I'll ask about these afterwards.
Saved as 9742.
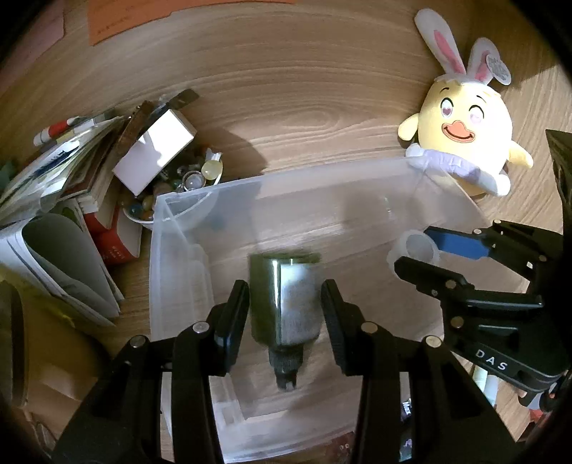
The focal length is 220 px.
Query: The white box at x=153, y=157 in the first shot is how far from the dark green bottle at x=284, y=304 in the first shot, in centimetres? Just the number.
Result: 15.0
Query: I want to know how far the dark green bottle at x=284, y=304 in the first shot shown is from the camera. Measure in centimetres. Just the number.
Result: 9.6
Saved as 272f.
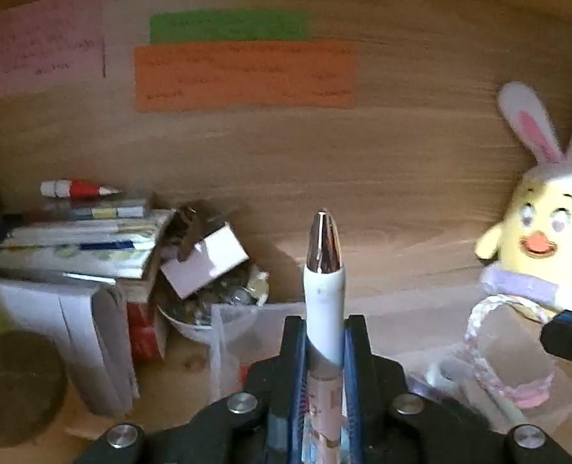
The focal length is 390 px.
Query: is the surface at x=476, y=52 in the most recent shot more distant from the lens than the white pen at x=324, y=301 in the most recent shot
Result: yes
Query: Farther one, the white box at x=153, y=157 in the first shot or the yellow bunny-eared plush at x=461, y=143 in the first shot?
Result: yellow bunny-eared plush
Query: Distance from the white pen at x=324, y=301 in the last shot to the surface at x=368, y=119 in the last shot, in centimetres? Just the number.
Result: 31.3
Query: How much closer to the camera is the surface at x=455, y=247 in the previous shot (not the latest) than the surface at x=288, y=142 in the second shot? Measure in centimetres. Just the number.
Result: 24.3
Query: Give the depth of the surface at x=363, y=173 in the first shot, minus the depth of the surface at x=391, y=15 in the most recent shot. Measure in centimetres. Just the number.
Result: -15.0
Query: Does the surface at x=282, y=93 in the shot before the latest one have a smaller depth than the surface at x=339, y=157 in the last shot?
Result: yes
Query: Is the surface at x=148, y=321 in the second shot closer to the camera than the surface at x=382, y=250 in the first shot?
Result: no
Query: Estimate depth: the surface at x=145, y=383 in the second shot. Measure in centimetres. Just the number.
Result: 33.0
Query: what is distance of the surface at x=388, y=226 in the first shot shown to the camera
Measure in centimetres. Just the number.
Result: 22.3
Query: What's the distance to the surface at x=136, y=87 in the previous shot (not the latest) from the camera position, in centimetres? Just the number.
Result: 14.6
